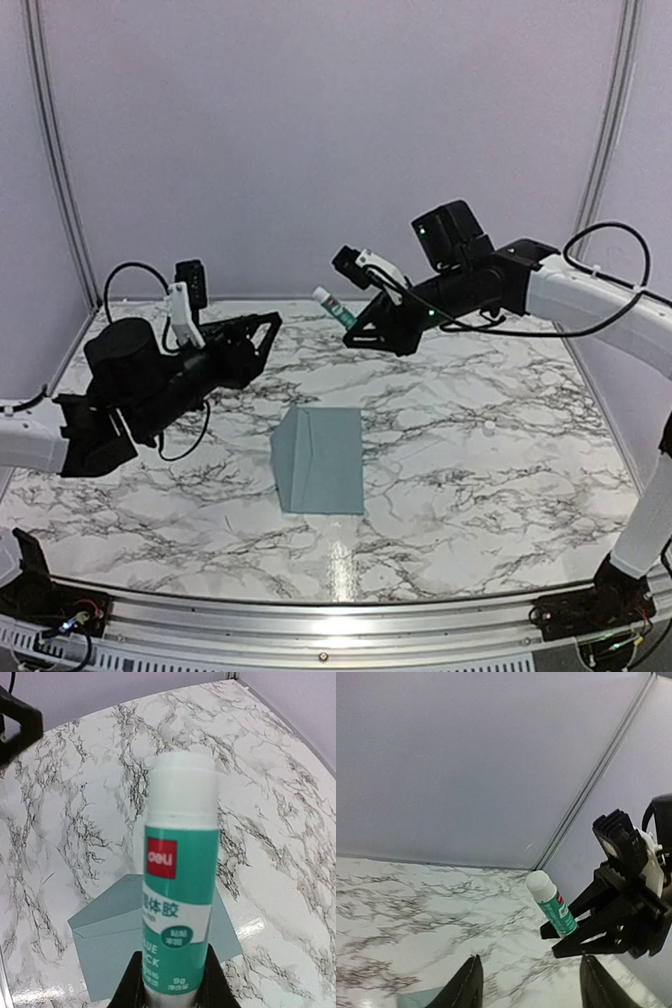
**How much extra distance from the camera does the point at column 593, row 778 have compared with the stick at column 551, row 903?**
approximately 0.640 m

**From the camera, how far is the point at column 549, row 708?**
approximately 0.572 m

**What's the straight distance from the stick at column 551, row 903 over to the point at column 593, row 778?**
approximately 0.755 m

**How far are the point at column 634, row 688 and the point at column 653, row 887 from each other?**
approximately 0.843 m

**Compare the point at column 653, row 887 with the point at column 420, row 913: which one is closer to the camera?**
the point at column 653, row 887

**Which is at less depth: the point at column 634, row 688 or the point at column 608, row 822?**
the point at column 608, row 822

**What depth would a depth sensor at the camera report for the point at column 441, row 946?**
approximately 0.409 m

